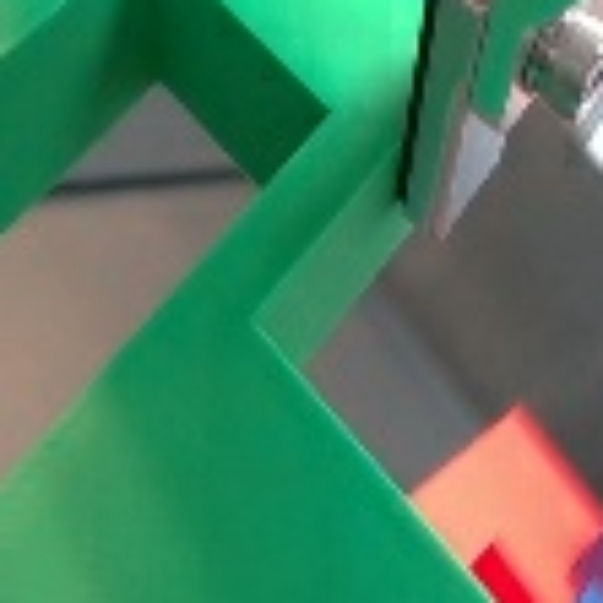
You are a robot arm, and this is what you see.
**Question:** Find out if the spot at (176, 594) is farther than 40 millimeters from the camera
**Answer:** Yes.

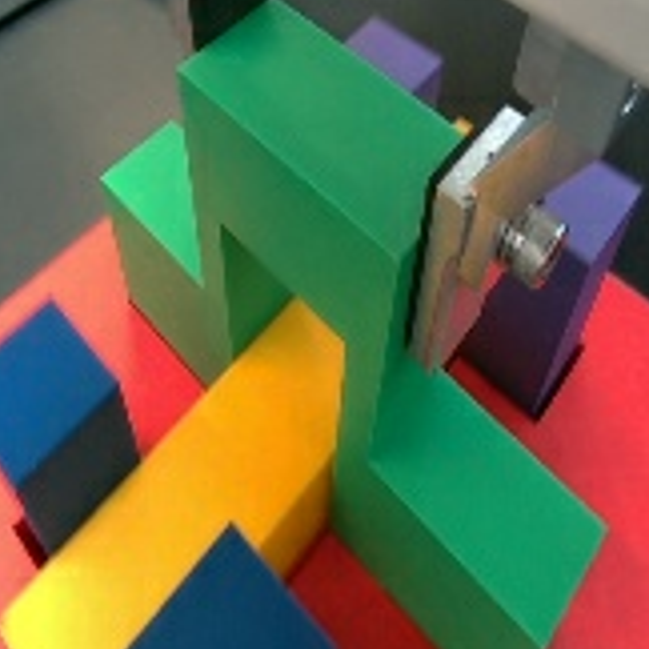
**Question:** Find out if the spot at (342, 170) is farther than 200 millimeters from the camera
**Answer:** No.

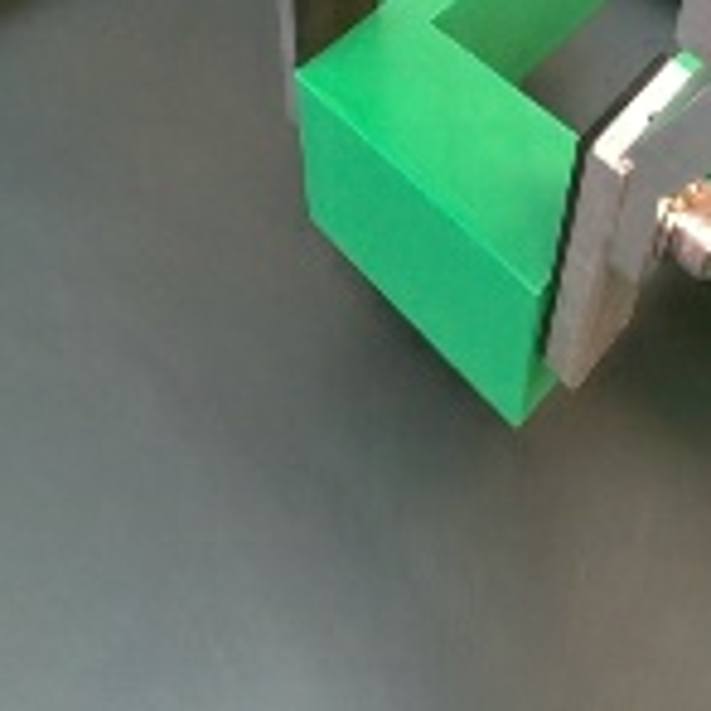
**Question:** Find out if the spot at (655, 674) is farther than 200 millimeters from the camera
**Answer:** No.

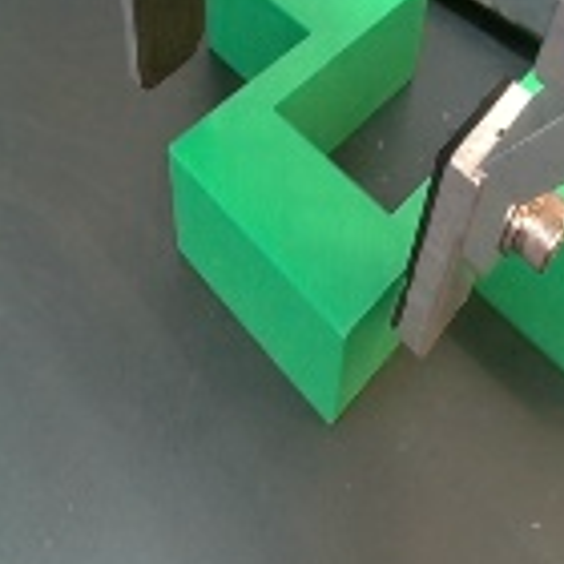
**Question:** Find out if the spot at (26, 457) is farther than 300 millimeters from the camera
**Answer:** No.

